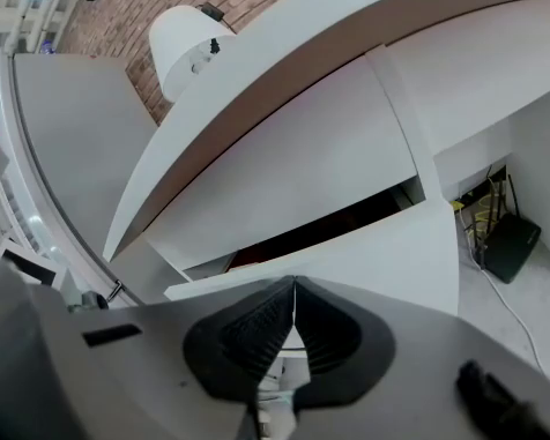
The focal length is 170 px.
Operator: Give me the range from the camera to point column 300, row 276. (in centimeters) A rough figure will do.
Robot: The z-distance from the camera to point column 300, row 276 is 11 cm.
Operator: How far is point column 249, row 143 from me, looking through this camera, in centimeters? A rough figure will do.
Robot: Looking through the camera, point column 249, row 143 is about 10 cm away.
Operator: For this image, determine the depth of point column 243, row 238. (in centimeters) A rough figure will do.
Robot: The estimated depth of point column 243, row 238 from the camera is 16 cm.
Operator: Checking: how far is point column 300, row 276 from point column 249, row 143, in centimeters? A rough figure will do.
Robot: The 3D distance between point column 300, row 276 and point column 249, row 143 comes to 9 cm.
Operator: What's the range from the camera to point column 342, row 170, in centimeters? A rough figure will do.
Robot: Point column 342, row 170 has a depth from the camera of 10 cm.
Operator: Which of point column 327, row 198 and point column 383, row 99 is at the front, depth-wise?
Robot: Looking at point column 327, row 198 and point column 383, row 99, what sits nearer the lens is point column 383, row 99.
